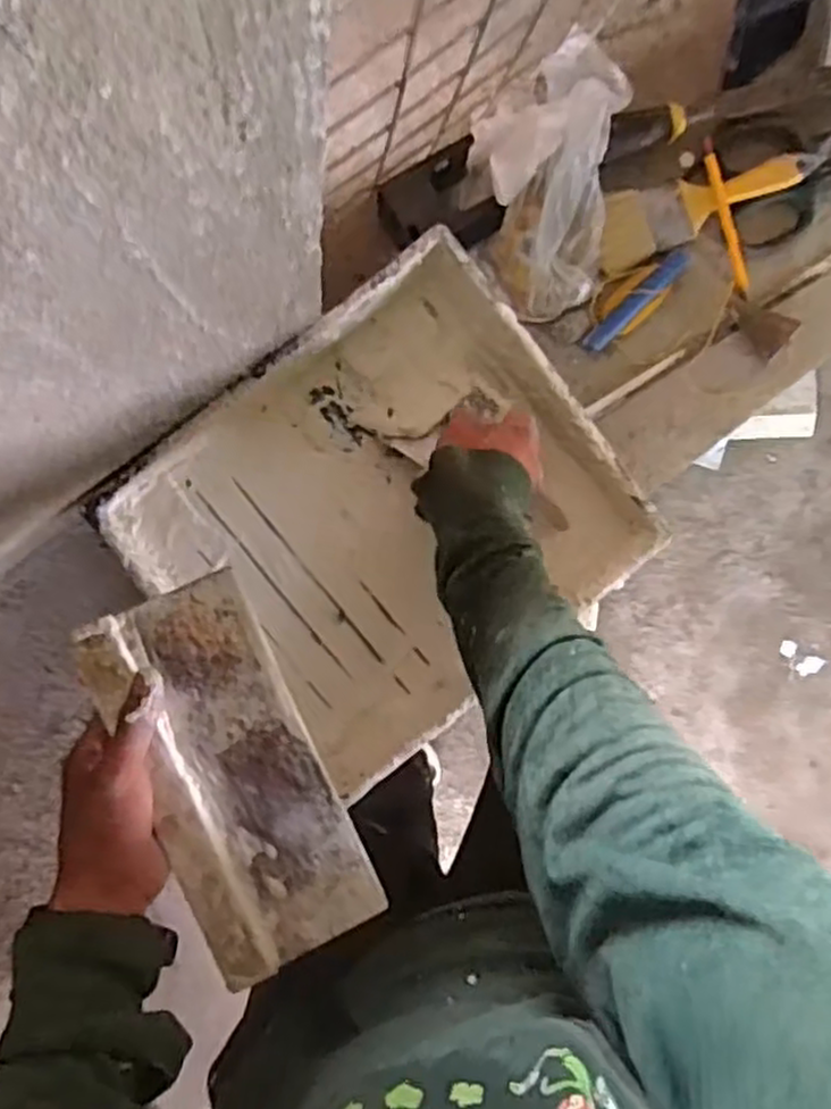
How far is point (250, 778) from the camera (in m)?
0.517
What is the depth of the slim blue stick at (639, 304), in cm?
67.2
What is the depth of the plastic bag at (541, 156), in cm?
60.7
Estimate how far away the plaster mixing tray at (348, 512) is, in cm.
63.6
